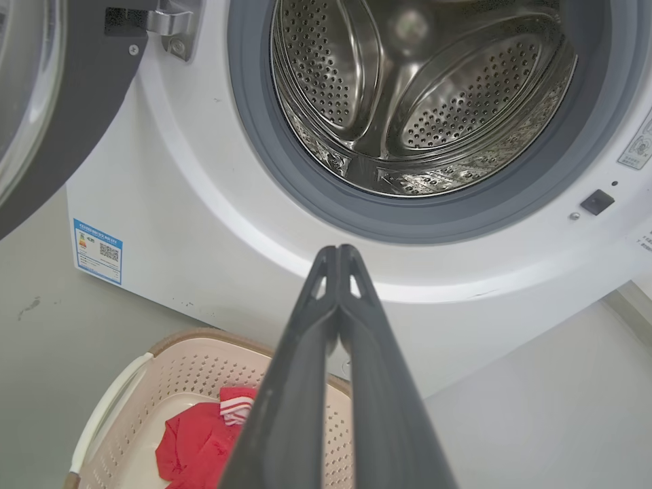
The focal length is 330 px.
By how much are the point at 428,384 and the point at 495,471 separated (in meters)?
0.254

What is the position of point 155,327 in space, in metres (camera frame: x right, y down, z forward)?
(-0.264, 0.128, 0.534)

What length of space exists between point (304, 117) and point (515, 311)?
0.530 metres

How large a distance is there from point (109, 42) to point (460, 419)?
769mm

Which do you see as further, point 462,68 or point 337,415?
point 462,68

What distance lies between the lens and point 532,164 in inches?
12.63

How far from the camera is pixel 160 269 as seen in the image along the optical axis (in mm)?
473

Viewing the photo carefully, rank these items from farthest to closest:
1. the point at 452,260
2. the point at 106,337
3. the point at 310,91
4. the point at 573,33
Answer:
the point at 310,91 → the point at 106,337 → the point at 452,260 → the point at 573,33

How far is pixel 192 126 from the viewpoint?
340mm

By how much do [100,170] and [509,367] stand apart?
3.027ft

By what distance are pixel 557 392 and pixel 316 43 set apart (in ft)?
3.292

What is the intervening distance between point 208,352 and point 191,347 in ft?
0.074

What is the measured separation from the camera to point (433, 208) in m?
0.389

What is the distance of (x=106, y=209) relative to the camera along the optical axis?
0.414 metres

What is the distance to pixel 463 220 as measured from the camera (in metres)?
0.348

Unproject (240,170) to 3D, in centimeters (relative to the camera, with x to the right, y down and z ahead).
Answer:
(-9.1, -7.9, 36.4)

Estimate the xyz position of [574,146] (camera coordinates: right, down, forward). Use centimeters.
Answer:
(21.8, -8.6, 27.6)

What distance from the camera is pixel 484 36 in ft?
1.793

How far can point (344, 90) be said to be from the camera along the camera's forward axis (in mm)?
655

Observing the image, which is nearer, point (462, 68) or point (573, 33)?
point (573, 33)

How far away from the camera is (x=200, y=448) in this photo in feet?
1.314

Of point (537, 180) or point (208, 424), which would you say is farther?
point (208, 424)

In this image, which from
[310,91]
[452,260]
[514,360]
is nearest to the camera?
[452,260]
